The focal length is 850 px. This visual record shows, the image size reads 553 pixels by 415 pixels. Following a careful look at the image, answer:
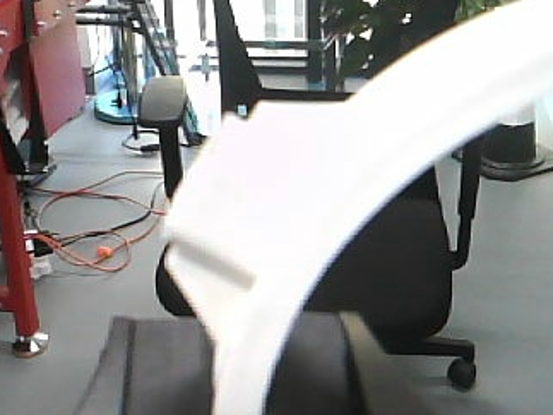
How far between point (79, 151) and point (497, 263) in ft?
4.62

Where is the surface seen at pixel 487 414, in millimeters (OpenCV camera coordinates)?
(401, 394, 1686)

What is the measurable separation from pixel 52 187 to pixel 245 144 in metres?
2.56

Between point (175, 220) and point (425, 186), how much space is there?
5.215 ft

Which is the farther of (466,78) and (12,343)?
(12,343)

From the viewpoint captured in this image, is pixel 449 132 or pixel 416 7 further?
pixel 416 7

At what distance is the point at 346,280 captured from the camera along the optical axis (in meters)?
1.39

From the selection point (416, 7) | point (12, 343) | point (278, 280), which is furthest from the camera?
point (12, 343)

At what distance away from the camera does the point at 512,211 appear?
235.6 cm

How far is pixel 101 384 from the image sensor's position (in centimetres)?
9.3

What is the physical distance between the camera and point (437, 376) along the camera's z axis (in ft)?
5.85

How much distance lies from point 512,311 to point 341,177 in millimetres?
1964

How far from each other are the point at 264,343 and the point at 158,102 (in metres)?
1.37

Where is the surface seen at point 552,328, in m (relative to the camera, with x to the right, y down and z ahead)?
(0.598, 0.261, 1.910)

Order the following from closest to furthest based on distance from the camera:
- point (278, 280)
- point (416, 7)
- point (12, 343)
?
1. point (278, 280)
2. point (416, 7)
3. point (12, 343)

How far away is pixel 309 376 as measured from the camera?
9.5 cm

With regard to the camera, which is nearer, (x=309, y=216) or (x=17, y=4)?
(x=309, y=216)

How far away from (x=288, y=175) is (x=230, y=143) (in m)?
0.01

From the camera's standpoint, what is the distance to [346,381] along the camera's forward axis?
94 millimetres

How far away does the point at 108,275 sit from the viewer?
213.9 cm

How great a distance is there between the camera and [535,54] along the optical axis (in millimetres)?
87

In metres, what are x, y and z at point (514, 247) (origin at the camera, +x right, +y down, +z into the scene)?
(0.600, 0.100, 2.194)

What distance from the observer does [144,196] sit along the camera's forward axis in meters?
2.51
